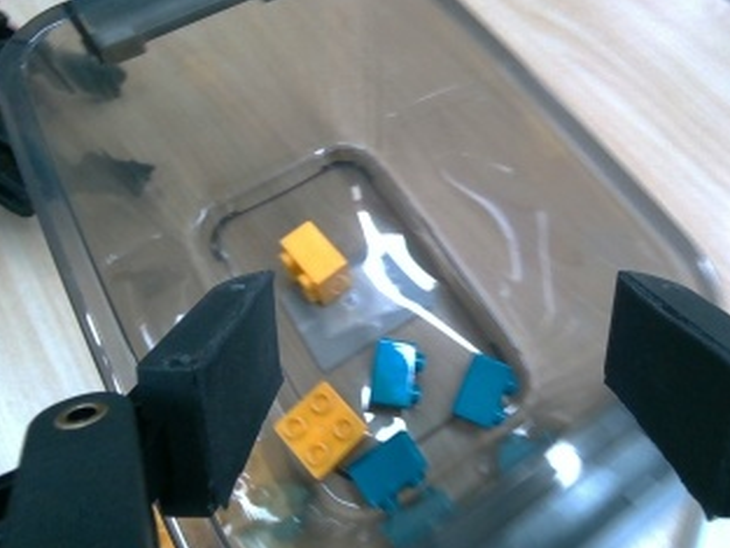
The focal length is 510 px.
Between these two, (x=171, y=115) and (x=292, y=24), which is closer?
(x=292, y=24)

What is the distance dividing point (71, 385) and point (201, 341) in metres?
0.242

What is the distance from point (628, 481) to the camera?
0.130 metres

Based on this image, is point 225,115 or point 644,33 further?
point 644,33

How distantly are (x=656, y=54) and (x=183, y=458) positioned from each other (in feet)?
1.310

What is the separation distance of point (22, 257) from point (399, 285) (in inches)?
8.63

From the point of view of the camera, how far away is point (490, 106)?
193 mm

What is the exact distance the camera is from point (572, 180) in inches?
6.72

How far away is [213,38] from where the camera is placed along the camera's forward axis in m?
0.245

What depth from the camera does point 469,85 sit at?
19.9cm

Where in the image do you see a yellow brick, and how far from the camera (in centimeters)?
[313,262], 25.2 centimeters

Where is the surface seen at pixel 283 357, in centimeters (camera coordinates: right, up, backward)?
(-4.2, -4.4, -27.0)

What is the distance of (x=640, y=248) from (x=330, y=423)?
0.488ft

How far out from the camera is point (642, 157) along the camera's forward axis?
30.9 centimetres

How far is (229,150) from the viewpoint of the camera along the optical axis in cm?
32.2

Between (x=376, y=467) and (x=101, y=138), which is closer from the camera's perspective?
(x=376, y=467)

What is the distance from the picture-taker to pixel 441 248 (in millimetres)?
290

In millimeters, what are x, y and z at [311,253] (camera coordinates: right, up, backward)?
(-26, 10, -254)
